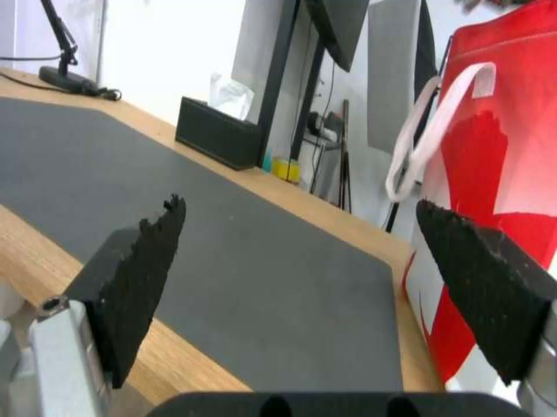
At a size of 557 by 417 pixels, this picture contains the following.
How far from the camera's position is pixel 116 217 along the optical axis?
1.139ft

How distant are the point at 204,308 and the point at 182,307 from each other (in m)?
0.02

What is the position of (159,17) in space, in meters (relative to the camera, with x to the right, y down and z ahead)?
(-0.410, -0.485, 0.949)

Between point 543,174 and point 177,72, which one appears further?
point 177,72

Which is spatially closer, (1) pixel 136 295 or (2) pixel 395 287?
(1) pixel 136 295

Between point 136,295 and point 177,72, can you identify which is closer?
point 136,295

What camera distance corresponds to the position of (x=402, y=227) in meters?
2.82

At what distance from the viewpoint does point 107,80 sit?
1060 mm

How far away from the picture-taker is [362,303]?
0.40m

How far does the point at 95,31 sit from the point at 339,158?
2.17m

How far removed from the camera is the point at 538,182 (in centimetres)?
21.9

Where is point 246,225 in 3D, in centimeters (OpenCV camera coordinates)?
(-5.5, 2.1, 46.4)

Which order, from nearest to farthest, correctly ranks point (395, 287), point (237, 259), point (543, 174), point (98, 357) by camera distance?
point (98, 357) < point (543, 174) < point (237, 259) < point (395, 287)

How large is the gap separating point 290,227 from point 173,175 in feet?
0.76

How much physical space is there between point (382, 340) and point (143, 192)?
366 mm

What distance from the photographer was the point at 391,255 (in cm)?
61.1

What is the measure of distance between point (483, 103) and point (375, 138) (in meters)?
1.73

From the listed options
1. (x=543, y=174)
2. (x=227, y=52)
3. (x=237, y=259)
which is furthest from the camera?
(x=227, y=52)

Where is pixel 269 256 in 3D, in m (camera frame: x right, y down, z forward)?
(-0.016, 0.053, 0.409)

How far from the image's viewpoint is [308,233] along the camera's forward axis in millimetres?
533

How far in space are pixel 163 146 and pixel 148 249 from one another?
60.6 centimetres

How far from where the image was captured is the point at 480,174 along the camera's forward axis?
10.15 inches

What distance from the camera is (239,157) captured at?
75.9cm
